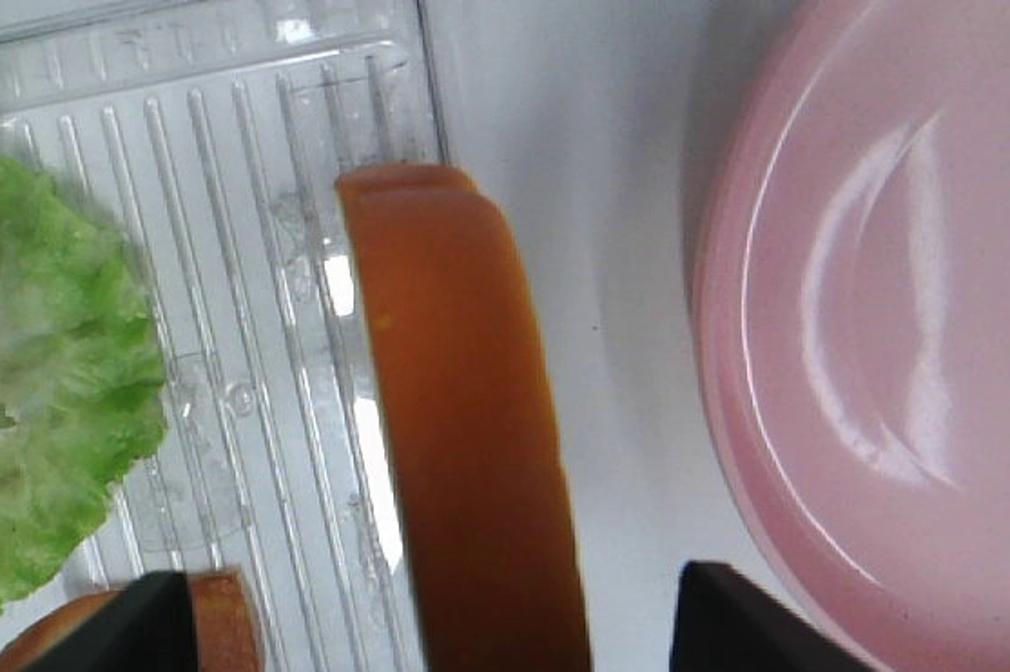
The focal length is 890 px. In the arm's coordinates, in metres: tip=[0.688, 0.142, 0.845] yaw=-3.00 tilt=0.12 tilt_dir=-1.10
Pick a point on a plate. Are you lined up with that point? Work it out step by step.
Plate: pixel (854, 281)
Going straight down, the gripper lands at: (429, 629)
Gap right in the image ≈ 0.098 m
Gap up in the image ≈ 0.036 m
Image right, in the arm's axes = (cos(yaw), sin(yaw)) = (cos(-3.00), sin(-3.00)) = (-0.990, -0.141)
Image up, in the arm's axes = (-sin(yaw), cos(yaw)) = (0.141, -0.990)
Move = gap right × image right + gap up × image up = 0.098 × (-0.990, -0.141) + 0.036 × (0.141, -0.990) = (-0.092, -0.049) m
Target = tip + move = (0.688, 0.142) + (-0.092, -0.049) = (0.596, 0.093) m
Distance to move = √((-0.092)² + (-0.049)²) = 0.104 m
Lined up (within 0.02 m)? 0.104 ≥ 0.02, so no
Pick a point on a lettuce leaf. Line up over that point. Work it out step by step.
Lettuce leaf: pixel (8, 366)
Going straight down, the gripper lands at: (429, 629)
Gap right in the image ≈ -0.106 m
Gap up in the image ≈ 0.010 m
Image right, in the arm's axes = (cos(yaw), sin(yaw)) = (cos(-3.00), sin(-3.00)) = (-0.990, -0.141)
Image up, in the arm's axes = (-sin(yaw), cos(yaw)) = (0.141, -0.990)
Move = gap right × image right + gap up × image up = -0.106 × (-0.990, -0.141) + 0.010 × (0.141, -0.990) = (0.106, 0.005) m
Target = tip + move = (0.688, 0.142) + (0.106, 0.005) = (0.794, 0.147) m
Distance to move = √(0.106² + 0.005²) = 0.106 m
Lined up before moving (within 0.02 m)? 0.106 ≥ 0.02, so no
